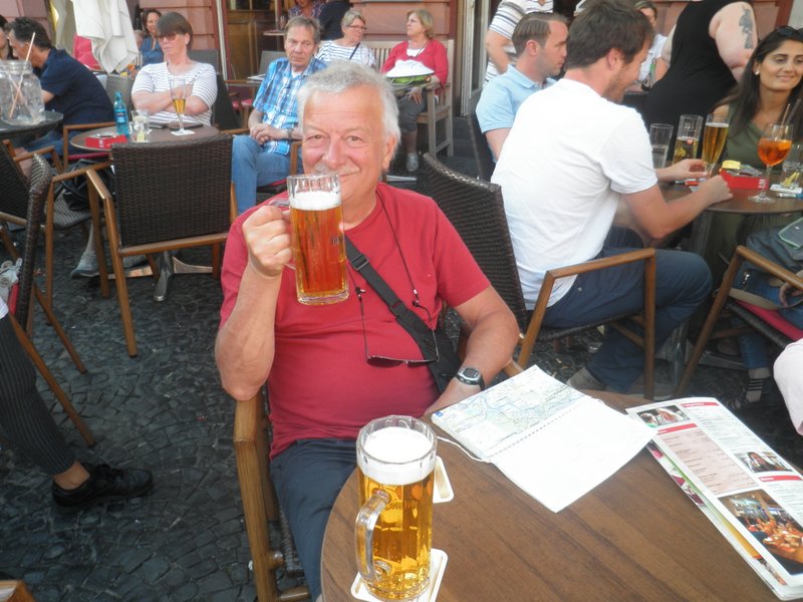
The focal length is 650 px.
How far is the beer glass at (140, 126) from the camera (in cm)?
287.0
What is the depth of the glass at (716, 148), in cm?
231.5
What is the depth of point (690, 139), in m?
2.20
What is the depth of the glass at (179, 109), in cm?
302.0
